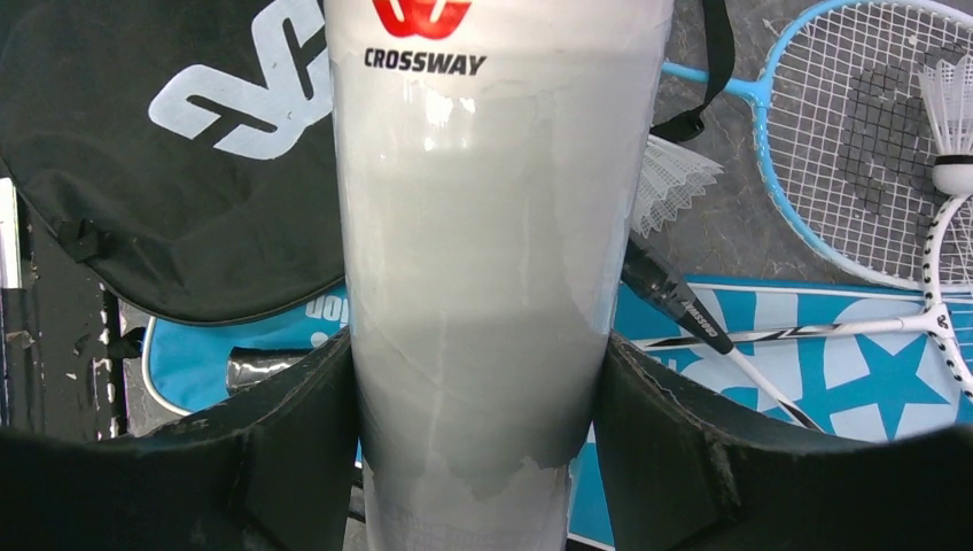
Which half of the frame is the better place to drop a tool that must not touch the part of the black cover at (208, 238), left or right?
right
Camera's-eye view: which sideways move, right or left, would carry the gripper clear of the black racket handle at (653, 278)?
left
